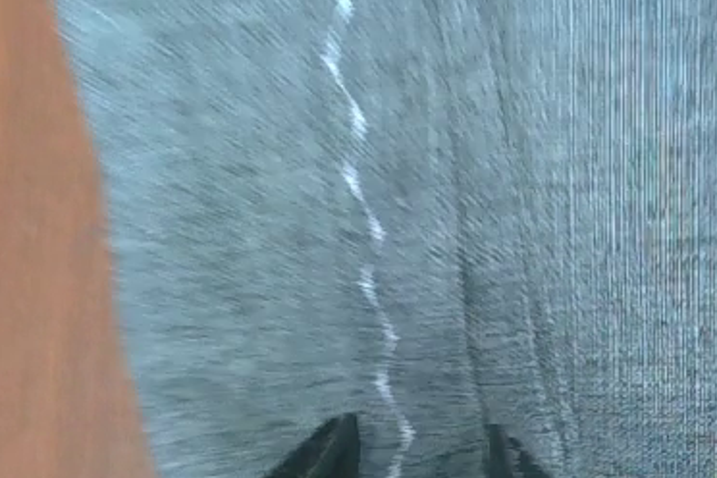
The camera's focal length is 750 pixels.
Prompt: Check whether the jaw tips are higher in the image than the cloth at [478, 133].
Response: No.

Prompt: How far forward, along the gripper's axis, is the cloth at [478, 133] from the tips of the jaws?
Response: 0.053 meters.

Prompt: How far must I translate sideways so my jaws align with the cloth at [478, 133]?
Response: Right 0.012 meters.

